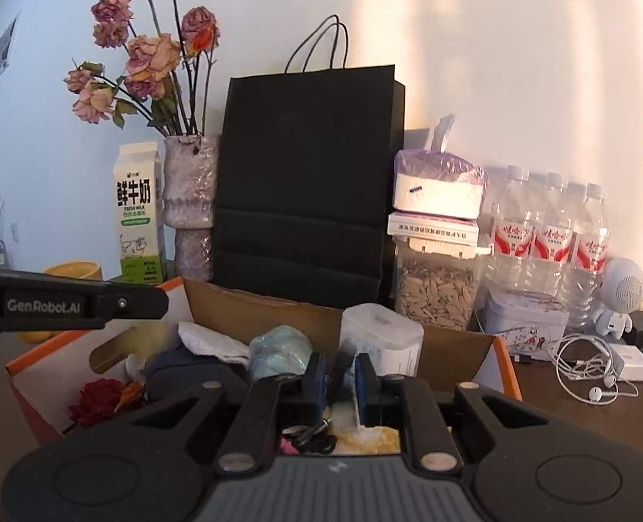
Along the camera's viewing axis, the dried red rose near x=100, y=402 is 20.5 cm out.
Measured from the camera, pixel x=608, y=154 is 37.1 cm away.
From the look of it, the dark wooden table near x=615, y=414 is 23.4 cm from the camera.
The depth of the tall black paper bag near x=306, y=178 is 43.8 cm.
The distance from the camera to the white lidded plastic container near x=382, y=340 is 23.9 cm.
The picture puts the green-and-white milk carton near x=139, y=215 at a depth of 50.0 cm.
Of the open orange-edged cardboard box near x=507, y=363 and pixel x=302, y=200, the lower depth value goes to the open orange-edged cardboard box near x=507, y=363.
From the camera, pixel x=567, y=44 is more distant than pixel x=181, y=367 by 11.3 cm.
